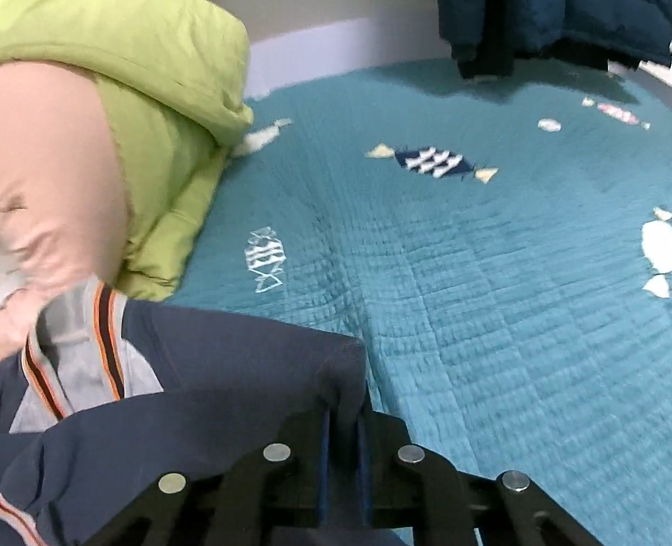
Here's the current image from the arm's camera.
Q: Of the teal quilt located at (529, 304) and the spot at pixel (460, 493), which lies nearer to the camera?
A: The spot at pixel (460, 493)
Q: Find the difference in distance from the camera, the spot at pixel (374, 33) versus the spot at pixel (524, 137). Round it. Write numbers in words.
A: Twenty-three centimetres
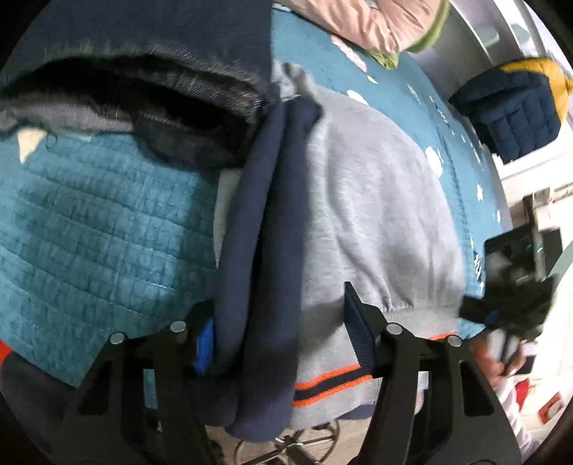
Q: Of the spot at pixel (396, 268) and the navy sleeve located at (265, 250), which lies nearer to the camera?
A: The navy sleeve located at (265, 250)
